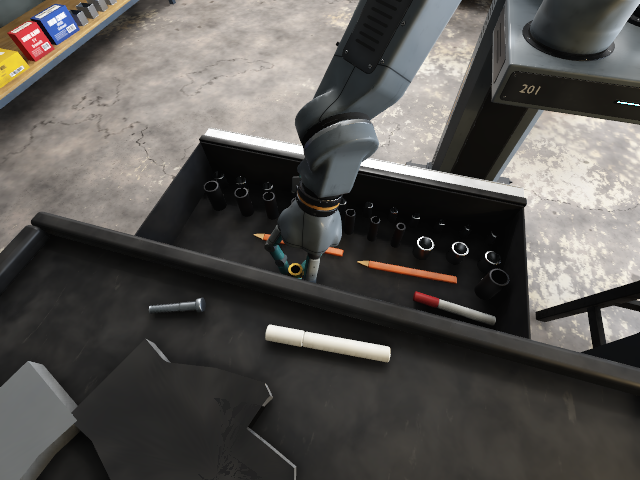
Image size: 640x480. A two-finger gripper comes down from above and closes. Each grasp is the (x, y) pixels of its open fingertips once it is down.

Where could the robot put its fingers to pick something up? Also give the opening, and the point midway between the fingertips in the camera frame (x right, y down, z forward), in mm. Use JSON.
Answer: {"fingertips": [[175, 322], [179, 295]], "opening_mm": 31, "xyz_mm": [-162, 78, 362]}

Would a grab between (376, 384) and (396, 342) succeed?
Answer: No

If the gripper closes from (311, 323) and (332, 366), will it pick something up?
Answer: Yes

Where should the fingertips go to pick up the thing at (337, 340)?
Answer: [[324, 363], [329, 327]]

